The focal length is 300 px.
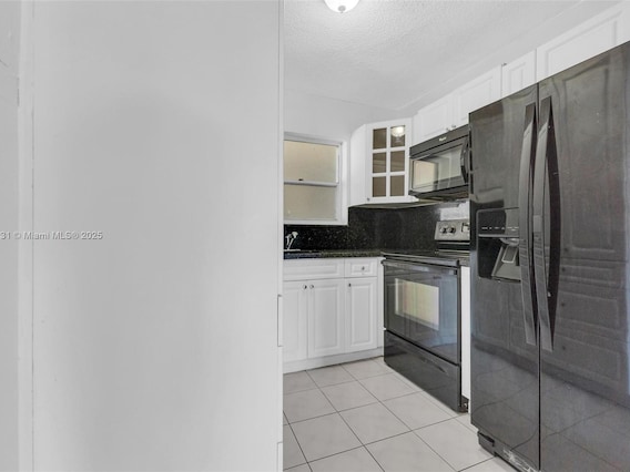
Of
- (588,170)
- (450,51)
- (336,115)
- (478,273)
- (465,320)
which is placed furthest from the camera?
(336,115)

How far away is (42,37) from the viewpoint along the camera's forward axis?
59cm

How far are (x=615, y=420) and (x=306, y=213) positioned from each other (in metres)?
2.63

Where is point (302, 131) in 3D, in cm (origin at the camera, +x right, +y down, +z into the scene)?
(-13, -108, 308)

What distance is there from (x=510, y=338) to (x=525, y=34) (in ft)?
7.04

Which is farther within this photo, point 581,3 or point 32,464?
point 581,3

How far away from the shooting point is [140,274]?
64cm

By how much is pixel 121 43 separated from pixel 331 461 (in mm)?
1810

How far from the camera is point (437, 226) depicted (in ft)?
9.19

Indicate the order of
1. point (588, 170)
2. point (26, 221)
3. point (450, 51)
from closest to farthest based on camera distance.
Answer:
point (26, 221) < point (588, 170) < point (450, 51)

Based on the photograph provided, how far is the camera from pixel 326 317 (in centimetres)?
258

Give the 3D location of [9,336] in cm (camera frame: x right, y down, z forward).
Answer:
(-57, 19, 56)

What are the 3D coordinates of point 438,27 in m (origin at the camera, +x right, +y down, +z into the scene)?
(0.85, -1.44, 2.07)

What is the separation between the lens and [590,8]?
1.85 m

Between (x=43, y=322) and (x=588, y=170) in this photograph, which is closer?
(x=43, y=322)

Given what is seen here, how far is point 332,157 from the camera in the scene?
333cm

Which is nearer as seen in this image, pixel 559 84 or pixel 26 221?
pixel 26 221

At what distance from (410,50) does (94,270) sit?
8.49ft

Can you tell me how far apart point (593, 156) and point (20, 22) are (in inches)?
65.1

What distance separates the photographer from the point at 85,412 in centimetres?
62

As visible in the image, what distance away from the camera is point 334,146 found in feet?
10.9

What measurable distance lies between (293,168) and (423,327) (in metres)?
1.99

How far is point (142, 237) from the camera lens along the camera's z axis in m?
0.65
